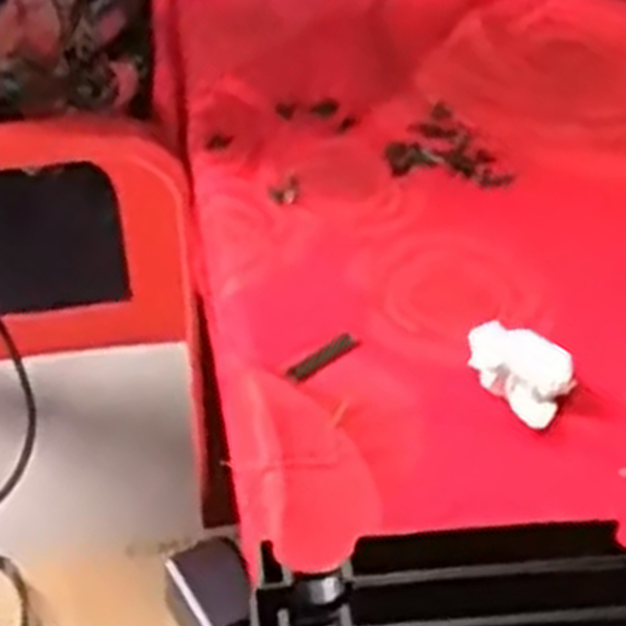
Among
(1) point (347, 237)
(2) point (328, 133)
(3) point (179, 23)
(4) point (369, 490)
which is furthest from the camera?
(3) point (179, 23)

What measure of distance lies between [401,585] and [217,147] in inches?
15.24

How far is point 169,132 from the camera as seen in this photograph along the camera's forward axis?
0.968 metres

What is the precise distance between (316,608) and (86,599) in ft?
1.538

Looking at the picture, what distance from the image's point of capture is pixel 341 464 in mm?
629

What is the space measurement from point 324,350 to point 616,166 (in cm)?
27.1

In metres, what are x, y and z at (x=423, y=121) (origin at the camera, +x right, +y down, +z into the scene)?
(0.074, -0.128, 0.880)

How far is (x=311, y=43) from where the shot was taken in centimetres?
96.9

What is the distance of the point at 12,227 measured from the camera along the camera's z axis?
0.973 m

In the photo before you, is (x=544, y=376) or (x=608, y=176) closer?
(x=544, y=376)

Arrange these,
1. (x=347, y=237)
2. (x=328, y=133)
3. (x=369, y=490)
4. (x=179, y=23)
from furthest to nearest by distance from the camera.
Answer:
(x=179, y=23) → (x=328, y=133) → (x=347, y=237) → (x=369, y=490)

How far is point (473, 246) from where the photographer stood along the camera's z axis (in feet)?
2.533

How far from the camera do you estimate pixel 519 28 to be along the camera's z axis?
980mm

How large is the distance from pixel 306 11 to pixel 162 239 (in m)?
0.208

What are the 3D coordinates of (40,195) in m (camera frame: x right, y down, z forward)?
(-0.204, -0.088, 0.959)

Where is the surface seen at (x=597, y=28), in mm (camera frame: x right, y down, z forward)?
(211, -211, 983)

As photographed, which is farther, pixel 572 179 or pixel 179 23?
pixel 179 23

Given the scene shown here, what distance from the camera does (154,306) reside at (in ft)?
3.260

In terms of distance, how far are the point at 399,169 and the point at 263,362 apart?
213 mm

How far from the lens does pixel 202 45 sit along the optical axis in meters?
0.977

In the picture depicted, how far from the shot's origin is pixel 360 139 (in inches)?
33.89

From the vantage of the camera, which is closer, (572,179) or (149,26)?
(572,179)

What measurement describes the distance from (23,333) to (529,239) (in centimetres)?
39.4
